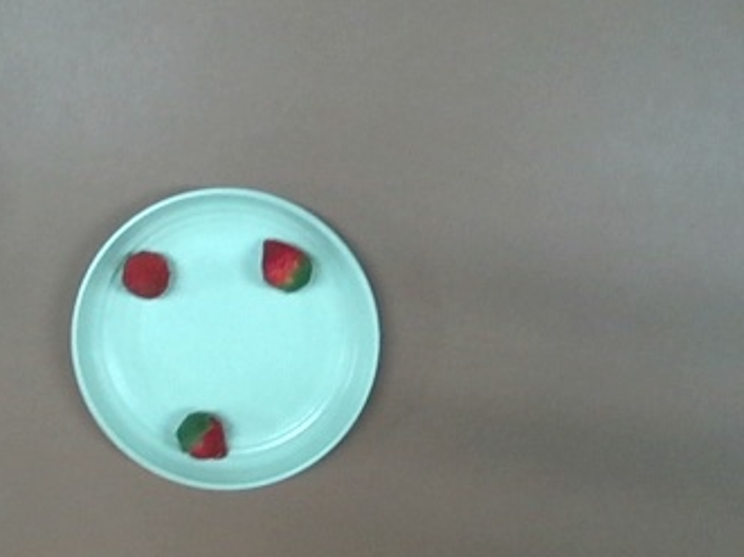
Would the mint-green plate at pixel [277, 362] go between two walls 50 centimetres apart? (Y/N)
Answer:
Y
